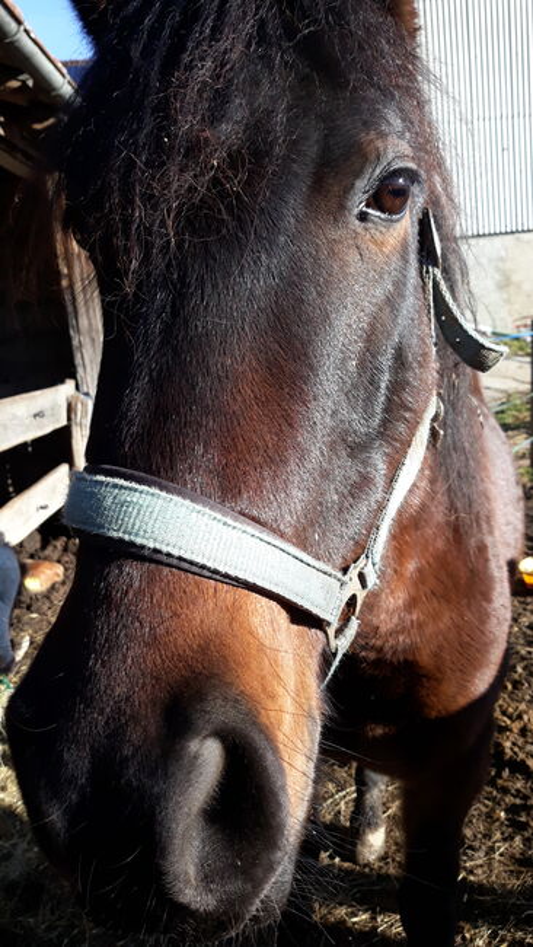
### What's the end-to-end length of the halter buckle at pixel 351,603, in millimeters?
approximately 60 millimeters

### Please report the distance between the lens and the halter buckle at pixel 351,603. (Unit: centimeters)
approximately 54.0 centimeters

